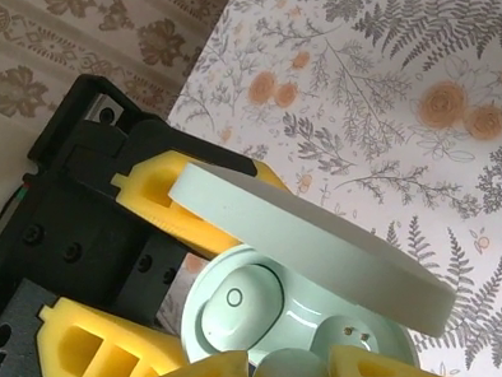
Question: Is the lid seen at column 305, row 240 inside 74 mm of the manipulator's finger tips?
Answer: Yep.

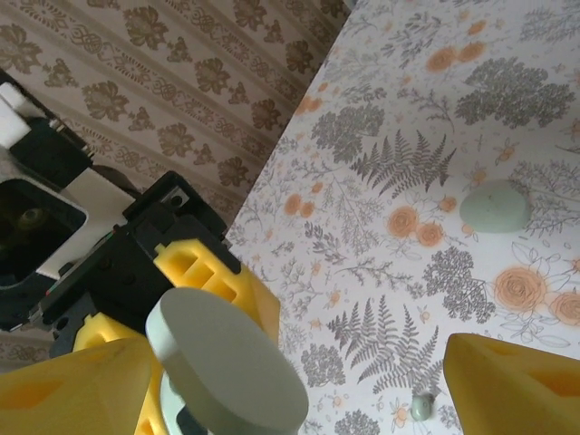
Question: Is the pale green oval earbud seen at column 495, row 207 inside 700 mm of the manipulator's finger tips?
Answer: Yep.

